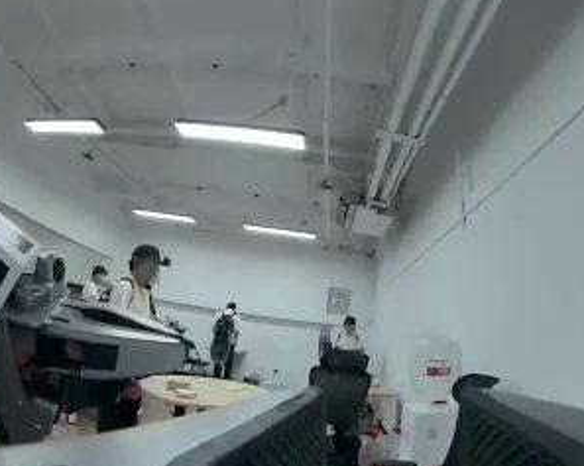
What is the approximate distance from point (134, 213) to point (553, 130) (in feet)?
25.228

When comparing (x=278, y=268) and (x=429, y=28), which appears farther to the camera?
(x=278, y=268)

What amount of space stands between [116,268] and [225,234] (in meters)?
2.662

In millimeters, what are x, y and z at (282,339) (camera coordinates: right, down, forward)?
(-269, 2205, 6120)

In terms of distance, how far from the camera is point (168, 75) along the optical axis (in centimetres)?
336.8

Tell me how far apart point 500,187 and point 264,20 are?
2.479 meters

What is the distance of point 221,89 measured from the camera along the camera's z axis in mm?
3405

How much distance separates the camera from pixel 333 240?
6145 mm

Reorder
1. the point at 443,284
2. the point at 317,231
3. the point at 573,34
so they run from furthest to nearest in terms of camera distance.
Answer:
the point at 317,231 → the point at 443,284 → the point at 573,34

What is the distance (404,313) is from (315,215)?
2.841 metres

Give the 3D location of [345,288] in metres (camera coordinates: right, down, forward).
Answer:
(1.095, 1.173, 6.177)

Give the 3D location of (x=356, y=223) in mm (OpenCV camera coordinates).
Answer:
(911, -147, 4162)

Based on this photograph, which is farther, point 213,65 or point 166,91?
point 166,91

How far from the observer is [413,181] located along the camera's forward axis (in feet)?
11.828

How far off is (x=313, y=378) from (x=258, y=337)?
160.81 inches

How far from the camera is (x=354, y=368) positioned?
222.4 centimetres

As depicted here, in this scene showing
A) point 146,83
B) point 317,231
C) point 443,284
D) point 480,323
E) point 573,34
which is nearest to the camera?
point 573,34

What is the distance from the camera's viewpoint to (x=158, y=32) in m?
2.814

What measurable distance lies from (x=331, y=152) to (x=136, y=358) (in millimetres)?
3747

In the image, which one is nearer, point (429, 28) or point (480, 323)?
point (429, 28)

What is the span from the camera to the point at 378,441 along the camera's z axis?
2042mm

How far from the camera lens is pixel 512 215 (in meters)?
1.214

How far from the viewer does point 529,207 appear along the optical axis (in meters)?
1.059
